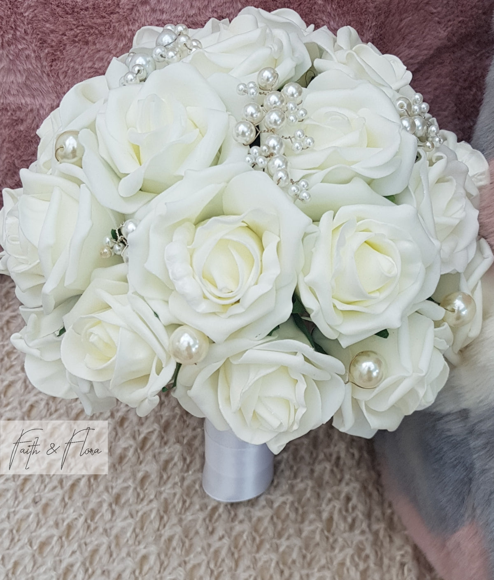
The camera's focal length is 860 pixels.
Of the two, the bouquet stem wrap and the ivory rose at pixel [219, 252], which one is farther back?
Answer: The bouquet stem wrap
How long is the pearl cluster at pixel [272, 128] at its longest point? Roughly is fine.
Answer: 6 cm
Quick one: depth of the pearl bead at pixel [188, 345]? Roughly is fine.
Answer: 39 cm
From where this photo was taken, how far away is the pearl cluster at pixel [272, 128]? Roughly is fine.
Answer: 41 cm
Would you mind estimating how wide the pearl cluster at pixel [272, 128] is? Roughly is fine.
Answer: 4 cm
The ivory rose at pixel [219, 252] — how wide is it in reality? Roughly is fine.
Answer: 8 cm
